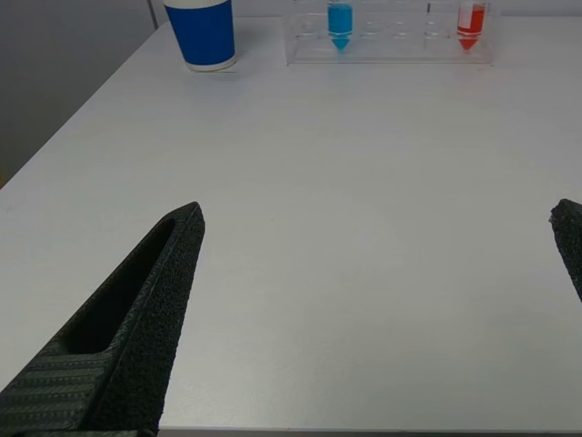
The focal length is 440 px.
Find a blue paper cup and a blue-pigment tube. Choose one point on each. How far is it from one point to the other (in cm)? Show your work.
Blue paper cup: at (201, 23), depth: about 47.4 cm
Blue-pigment tube: at (340, 23), depth: about 51.0 cm
Difference in the image plane: about 15.0 cm
Depth difference = 51.0 - 47.4 = 3.6 cm
Straight-line distance = sqrt(difference in the image plane^2 + depth difference^2) = sqrt(15.0^2 + 3.6^2) = 15.4 cm
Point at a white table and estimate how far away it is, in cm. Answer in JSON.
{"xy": [353, 258], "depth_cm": 29.1}
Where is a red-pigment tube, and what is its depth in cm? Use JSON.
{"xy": [471, 23], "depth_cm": 50.0}
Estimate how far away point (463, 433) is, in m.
0.208
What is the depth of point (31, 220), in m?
0.323
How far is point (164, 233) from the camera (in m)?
0.103
